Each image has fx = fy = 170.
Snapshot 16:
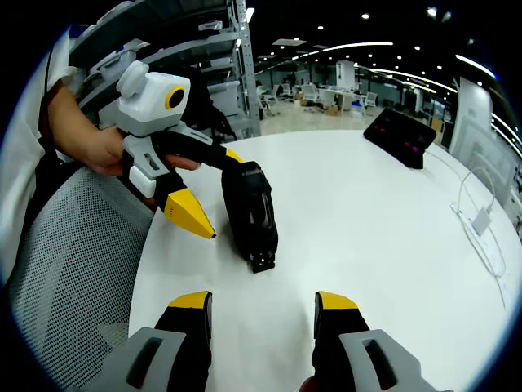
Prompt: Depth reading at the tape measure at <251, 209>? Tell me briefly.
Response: Somewhere near 16.5 centimeters.

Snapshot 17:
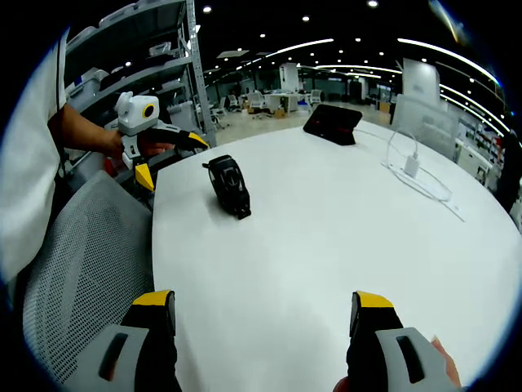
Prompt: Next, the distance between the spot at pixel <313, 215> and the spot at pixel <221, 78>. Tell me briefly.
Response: It's about 621.4 centimeters.

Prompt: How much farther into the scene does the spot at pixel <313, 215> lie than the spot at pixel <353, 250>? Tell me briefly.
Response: 5.9 centimeters behind.

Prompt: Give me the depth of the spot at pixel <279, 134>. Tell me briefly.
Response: Its depth is about 60.1 centimeters.

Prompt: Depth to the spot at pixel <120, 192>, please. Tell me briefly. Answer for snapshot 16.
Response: I'd say 22.4 centimeters.

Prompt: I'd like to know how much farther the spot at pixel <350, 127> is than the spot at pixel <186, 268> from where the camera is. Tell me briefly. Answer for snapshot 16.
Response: Roughly 240.9 centimeters farther from the camera.

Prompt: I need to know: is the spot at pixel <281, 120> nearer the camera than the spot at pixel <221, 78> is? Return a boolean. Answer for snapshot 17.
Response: true

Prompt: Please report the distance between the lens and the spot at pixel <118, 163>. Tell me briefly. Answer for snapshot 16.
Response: Its depth is about 16.2 centimeters.

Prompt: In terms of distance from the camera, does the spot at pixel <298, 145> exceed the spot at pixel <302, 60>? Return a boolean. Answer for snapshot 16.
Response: false

